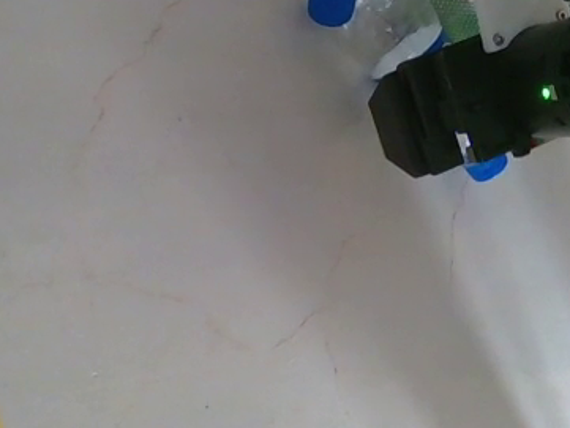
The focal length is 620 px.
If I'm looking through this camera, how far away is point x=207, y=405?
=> 29.9 cm
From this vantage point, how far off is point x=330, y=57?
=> 41.3 cm
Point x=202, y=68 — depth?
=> 34.3 cm
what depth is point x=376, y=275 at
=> 39.1 cm
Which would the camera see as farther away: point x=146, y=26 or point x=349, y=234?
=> point x=349, y=234
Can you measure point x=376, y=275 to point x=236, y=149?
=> 12.2 cm
